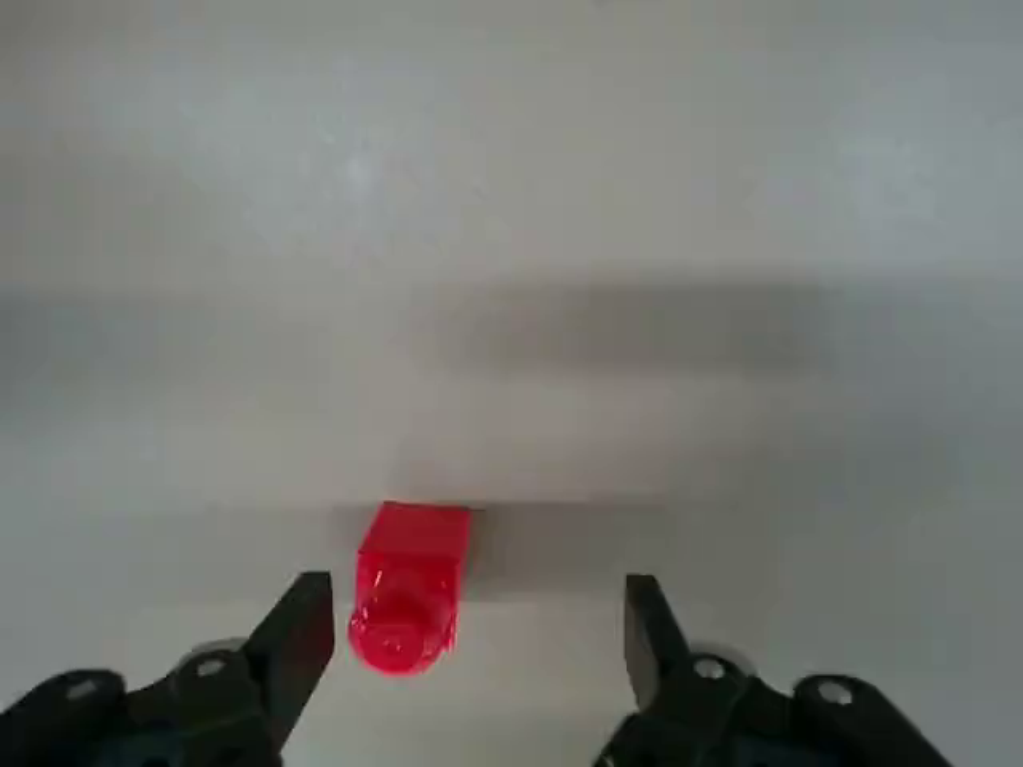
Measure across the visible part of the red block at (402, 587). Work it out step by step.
True size ≈ 3.0 cm
Endpoints: (355, 582), (459, 595)
Size in the image = √((459 − 355)² + (595 − 582)²) = 105 px
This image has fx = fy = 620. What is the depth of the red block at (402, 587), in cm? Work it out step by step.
Distance = focal length × true size / size in the image = 620 × 3.0 / 105 = 17.7 cm
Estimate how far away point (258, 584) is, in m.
0.221
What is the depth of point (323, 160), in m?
0.189
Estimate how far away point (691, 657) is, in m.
0.104
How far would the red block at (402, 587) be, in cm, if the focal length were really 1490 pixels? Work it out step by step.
Distance = focal length × true size / size in the image = 1490 × 3.0 / 105 = 42.6 cm
